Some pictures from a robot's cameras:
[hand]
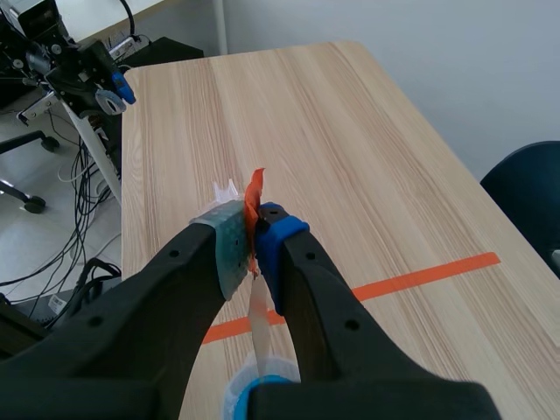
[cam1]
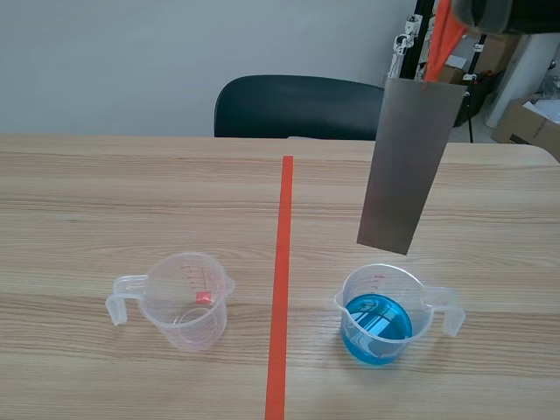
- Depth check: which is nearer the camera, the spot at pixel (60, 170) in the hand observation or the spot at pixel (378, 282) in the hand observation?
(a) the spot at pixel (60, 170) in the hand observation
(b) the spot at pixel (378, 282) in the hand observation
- (b)
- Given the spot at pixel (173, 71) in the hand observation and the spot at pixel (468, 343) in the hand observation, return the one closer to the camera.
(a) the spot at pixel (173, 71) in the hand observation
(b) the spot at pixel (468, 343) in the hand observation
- (b)
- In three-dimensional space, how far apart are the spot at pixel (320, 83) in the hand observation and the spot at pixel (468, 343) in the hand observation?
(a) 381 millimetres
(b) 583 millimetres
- (b)
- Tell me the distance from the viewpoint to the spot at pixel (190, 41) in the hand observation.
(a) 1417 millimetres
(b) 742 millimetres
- (a)
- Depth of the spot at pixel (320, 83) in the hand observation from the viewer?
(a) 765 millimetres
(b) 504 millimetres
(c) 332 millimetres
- (a)
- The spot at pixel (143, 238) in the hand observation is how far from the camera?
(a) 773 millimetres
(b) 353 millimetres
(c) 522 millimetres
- (c)
